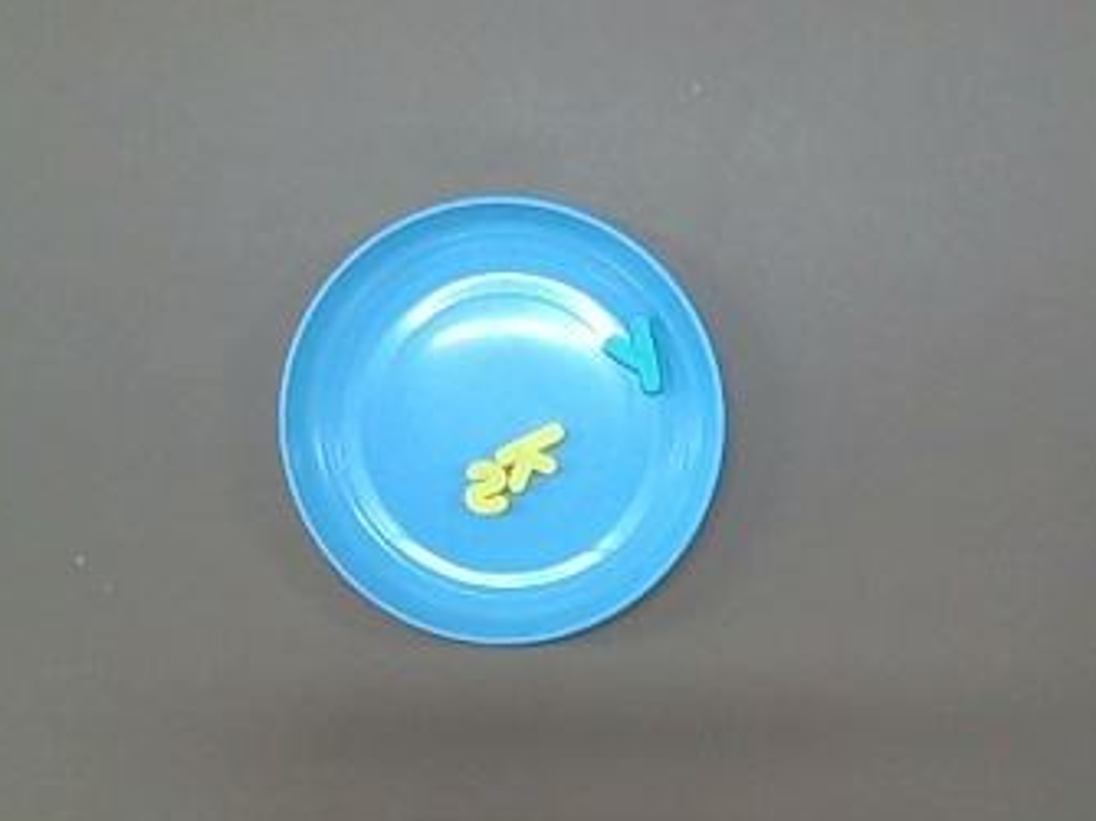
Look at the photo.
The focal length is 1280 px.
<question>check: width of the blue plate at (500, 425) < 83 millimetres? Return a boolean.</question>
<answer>False</answer>
